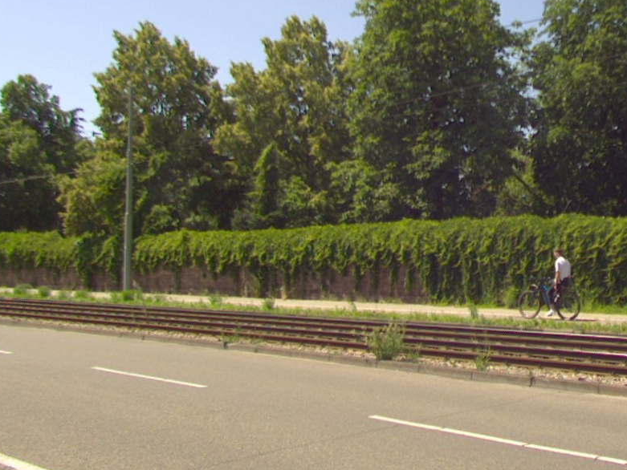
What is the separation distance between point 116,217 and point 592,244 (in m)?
29.4

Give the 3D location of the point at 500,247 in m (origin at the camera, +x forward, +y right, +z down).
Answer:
(25.40, 6.07, 0.39)

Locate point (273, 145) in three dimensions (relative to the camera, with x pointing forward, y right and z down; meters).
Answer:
(45.22, -2.07, -4.79)

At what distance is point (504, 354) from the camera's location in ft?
46.3

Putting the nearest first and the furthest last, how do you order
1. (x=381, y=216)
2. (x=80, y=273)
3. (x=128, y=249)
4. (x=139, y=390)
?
(x=139, y=390) < (x=381, y=216) < (x=128, y=249) < (x=80, y=273)

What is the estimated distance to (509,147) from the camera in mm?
32659

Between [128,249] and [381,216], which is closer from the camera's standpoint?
[381,216]

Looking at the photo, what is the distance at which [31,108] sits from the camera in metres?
77.6

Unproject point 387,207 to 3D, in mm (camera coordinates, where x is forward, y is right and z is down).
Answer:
(31291, 2911, -1061)

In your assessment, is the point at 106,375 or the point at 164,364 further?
the point at 164,364

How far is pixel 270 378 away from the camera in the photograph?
37.2ft

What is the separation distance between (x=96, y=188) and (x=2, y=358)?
32282mm

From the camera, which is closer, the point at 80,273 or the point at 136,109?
the point at 80,273

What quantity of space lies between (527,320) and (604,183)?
1263 cm

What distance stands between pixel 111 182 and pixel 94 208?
177cm

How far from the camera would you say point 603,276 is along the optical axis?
22.5 m

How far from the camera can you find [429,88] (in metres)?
31.5

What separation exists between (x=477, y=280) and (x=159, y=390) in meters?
17.7

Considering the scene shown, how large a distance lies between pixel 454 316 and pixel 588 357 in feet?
35.0

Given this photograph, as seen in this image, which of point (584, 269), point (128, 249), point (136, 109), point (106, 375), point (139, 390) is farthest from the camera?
point (136, 109)

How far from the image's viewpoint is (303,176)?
4442 cm

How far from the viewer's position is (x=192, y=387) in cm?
1057

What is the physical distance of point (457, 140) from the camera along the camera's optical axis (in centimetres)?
3454
